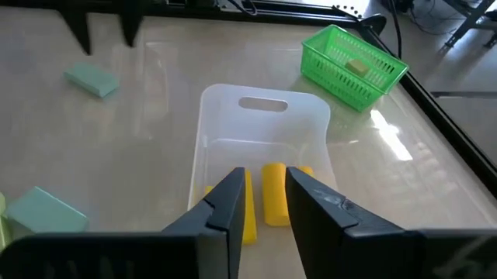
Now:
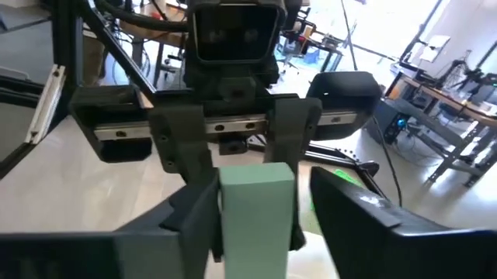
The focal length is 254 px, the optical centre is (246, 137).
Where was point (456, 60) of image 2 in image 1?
out of view
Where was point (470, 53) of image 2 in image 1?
out of view
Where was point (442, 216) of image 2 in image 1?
[454, 83]
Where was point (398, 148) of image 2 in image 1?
[414, 14]
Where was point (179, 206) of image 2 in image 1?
on the gripper
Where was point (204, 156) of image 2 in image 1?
moved
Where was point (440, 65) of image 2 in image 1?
out of view
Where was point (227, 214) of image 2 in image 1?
moved
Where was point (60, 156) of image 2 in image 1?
out of view
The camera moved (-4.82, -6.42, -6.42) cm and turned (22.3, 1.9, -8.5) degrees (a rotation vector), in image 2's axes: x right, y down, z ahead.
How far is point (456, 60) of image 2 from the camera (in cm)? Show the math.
In image 1: out of view, so can't triangulate
Depth ≈ 320.5 cm
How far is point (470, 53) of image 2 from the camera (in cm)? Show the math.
In image 1: out of view, so can't triangulate
Depth ≈ 328.4 cm
